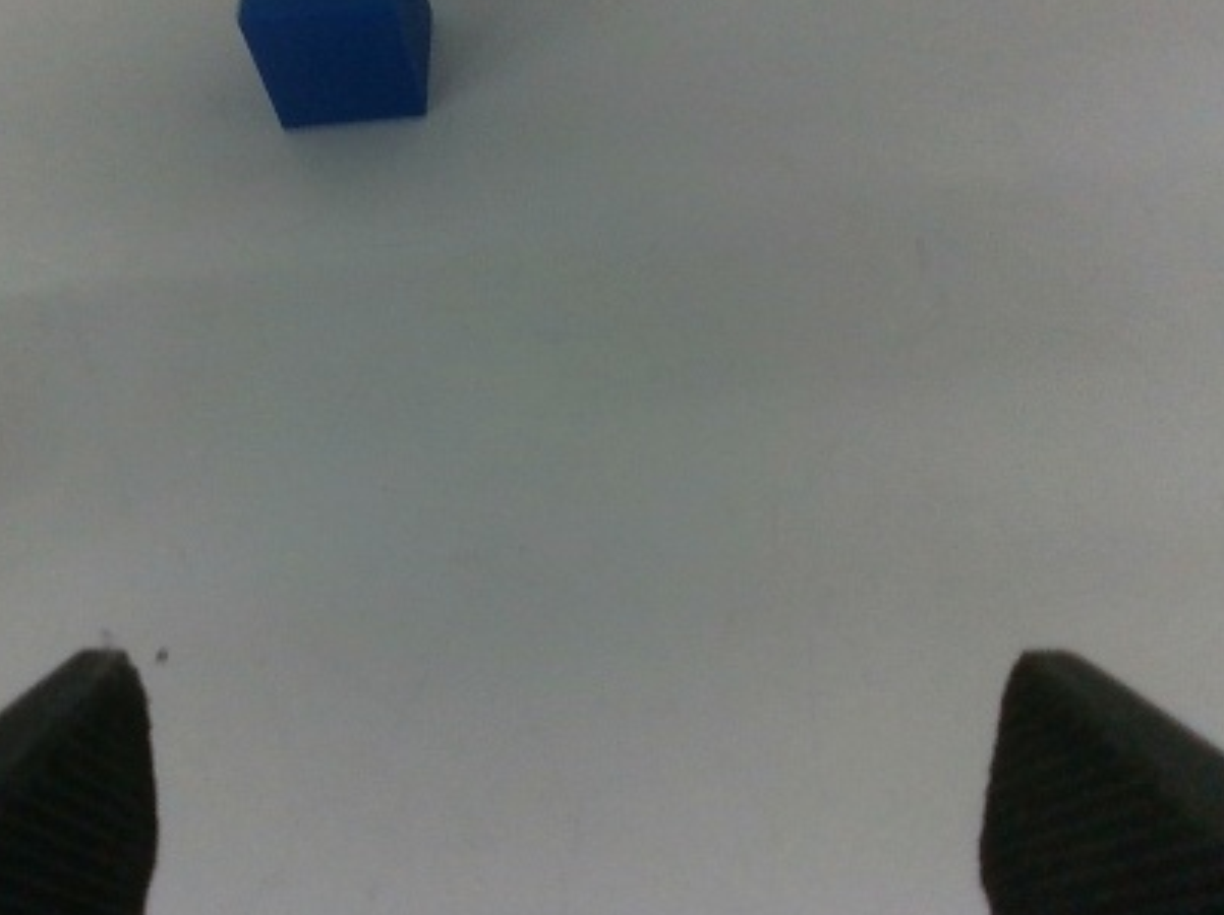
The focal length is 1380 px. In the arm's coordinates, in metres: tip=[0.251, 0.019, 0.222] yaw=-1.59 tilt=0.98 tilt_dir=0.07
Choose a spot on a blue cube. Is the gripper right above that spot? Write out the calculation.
Blue cube: pixel (334, 13)
Where the gripper would land: below the image
Offset right in the image ≈ -0.079 m
Offset up in the image ≈ 0.306 m
Image right, in the arm's axes = (cos(yaw), sin(yaw)) = (cos(-1.59), sin(-1.59)) = (-0.019, -1.000)
Image up, in the arm's axes = (-sin(yaw), cos(yaw)) = (1.000, -0.019)
Move = offset right × image right + offset up × image up = -0.079 × (-0.019, -1.000) + 0.306 × (1.000, -0.019) = (0.308, 0.073) m
Goal = tip + move = (0.251, 0.019) + (0.308, 0.073) = (0.559, 0.092) m
Length of the move = √(0.308² + 0.073²) = 0.317 m
Lined up (within 0.02 m)? 0.317 ≥ 0.02, so no
